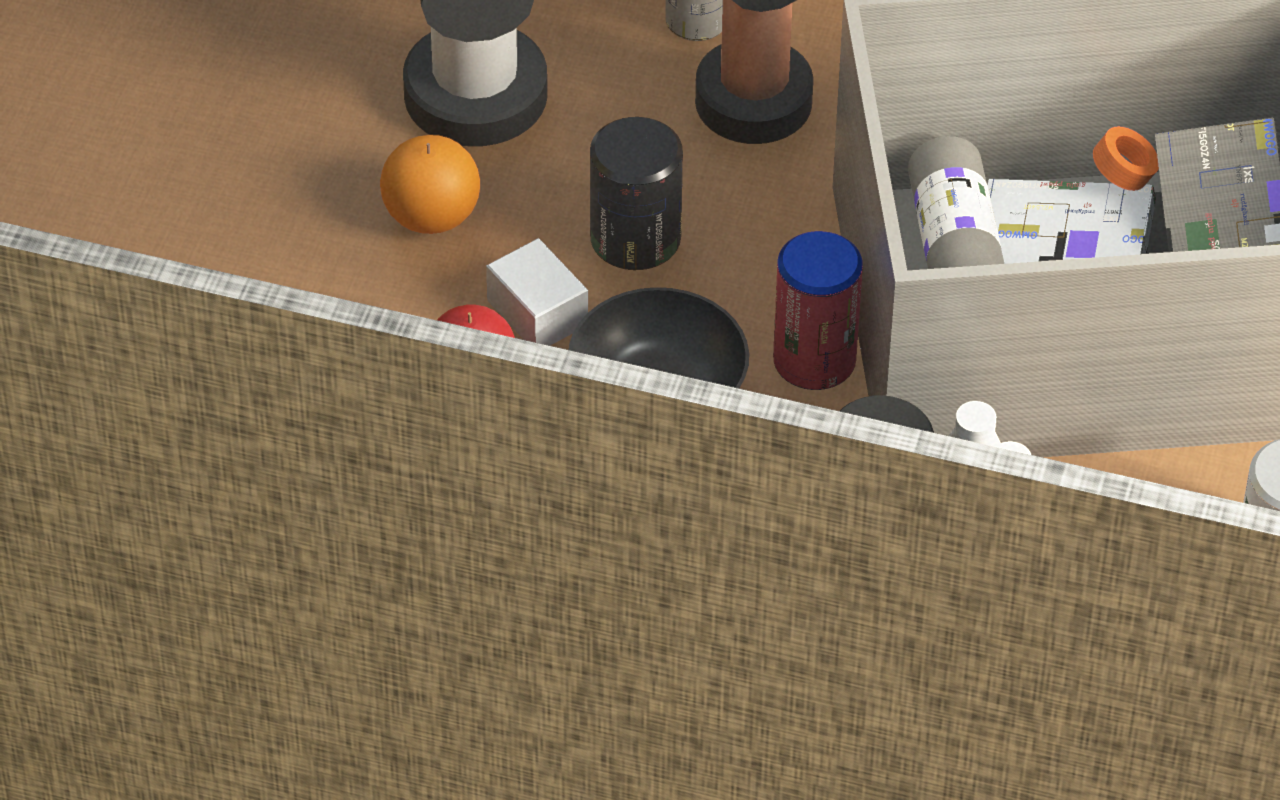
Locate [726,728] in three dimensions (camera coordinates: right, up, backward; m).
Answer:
(0.063, -0.239, -3.148)

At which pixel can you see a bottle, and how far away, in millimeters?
[953,204], 3432 millimeters

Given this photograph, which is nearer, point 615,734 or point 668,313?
point 615,734

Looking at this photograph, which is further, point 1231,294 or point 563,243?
point 563,243

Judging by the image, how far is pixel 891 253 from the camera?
322.7cm

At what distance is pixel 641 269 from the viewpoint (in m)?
3.503

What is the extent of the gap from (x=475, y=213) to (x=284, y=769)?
498 millimetres

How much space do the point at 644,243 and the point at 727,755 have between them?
497 millimetres

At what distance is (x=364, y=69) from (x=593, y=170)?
0.984ft

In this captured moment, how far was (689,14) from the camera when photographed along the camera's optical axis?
3.647 m

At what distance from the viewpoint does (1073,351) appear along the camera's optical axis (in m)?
3.290

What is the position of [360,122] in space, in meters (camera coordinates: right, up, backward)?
(-0.233, 0.231, -3.613)

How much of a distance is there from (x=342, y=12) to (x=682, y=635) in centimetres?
84.3

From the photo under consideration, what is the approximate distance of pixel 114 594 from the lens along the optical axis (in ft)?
10.643

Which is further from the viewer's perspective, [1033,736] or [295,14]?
[295,14]

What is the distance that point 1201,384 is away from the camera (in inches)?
131.33

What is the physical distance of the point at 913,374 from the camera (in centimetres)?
329.3

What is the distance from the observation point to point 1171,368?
3.317 meters

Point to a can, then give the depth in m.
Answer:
(636, 193), 3.433 m
